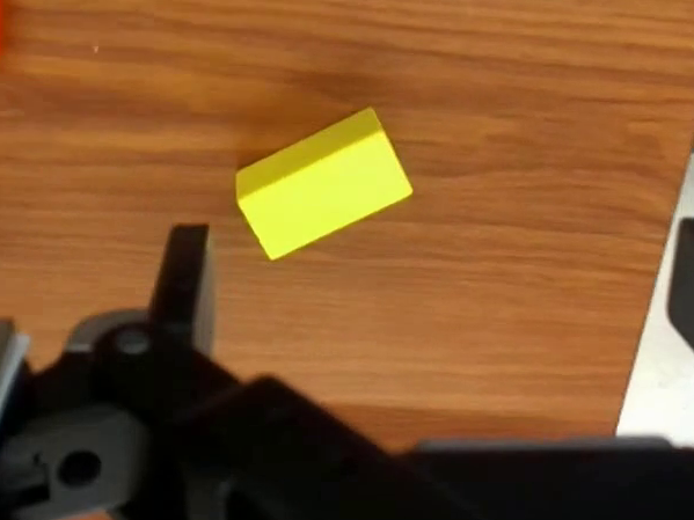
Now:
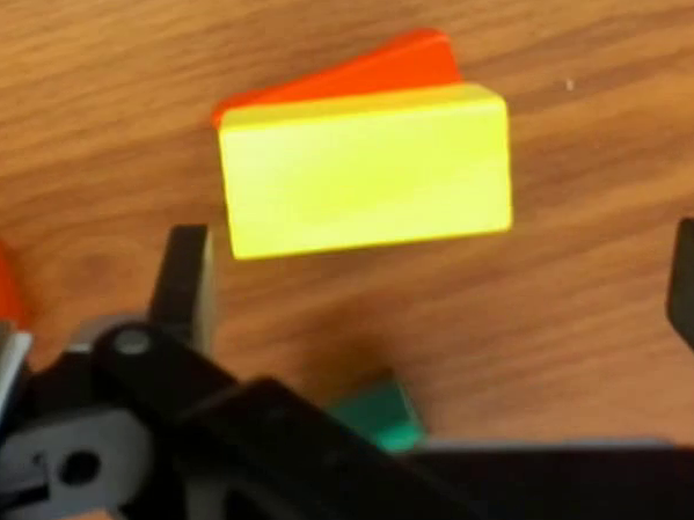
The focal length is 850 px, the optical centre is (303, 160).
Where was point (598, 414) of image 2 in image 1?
[68, 276]
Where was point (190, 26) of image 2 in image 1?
out of view
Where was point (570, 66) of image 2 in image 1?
[99, 36]
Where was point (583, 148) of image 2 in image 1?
[96, 95]
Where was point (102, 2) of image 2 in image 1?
out of view
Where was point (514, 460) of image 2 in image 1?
on the gripper
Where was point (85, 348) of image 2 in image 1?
on the gripper
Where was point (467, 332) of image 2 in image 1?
out of view
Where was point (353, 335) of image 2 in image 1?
out of view
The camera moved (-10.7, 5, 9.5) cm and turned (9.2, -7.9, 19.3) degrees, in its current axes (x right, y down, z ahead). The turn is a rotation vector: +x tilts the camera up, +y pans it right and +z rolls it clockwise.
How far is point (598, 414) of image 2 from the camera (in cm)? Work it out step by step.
Same point in image 1: (68, 276)
Lens distortion: small
Without the rotation = (68, 276) rotated by (-9.2, 7.9, -19.3) degrees = (256, 466)
Parallax in x = 256 - 598 = -342 px
Pixels from centre = 256 - 303 = -47 px
Depth = (focal length * move right - pixels from centre * move ahead) / parallax = (850 * (-10.7) - (-47) * 9.5) / (-342) = (-9095 - (-446.5)) / (-342) = -8648.5 / (-342) = 25.3 cm
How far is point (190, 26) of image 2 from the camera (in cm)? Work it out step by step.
Same point in image 1: out of view, so can't triangulate
Depth by eye ~ 22.6 cm
